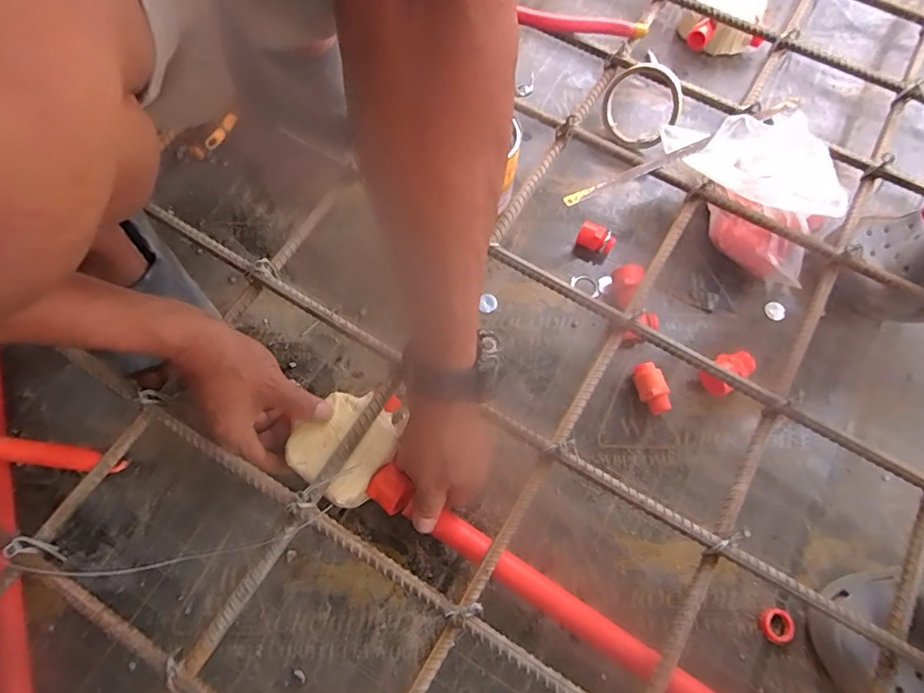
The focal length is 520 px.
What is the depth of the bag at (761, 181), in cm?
53.8
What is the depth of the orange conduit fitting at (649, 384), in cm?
51.9
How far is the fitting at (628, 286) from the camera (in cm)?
55.4
